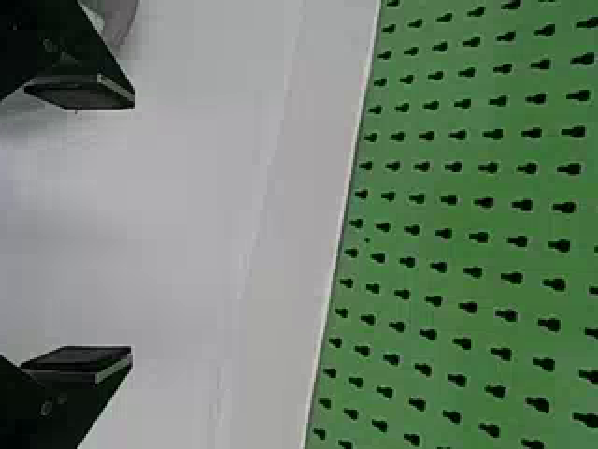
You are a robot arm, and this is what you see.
Q1. What's the range from the camera to the spot at (191, 53) (cm)?
A1. 43.4 centimetres

Q2. Would you say the spot at (174, 64) lies more than 21 centimetres from where the camera is?
A2. yes

Q3. between the spot at (88, 148) and the spot at (370, 362) which is further from camera
A3. the spot at (370, 362)

Q4. Guess how far the spot at (544, 414) is from the lens. [cm]
A4. 47.4 centimetres

Q5. So how far is the spot at (544, 414) from the spot at (350, 416) (cm)?
A5. 28.0 centimetres

Q6. Distance between the spot at (191, 53) and the spot at (370, 362) please
[cm]
A6. 49.3 centimetres

Q7. Determine whether the spot at (277, 328) is positioned at a distance of less than 28 centimetres from the camera.
A7. no

Q8. Is the gap between the camera and the spot at (350, 416) smaller than 40 centimetres?
A8. no

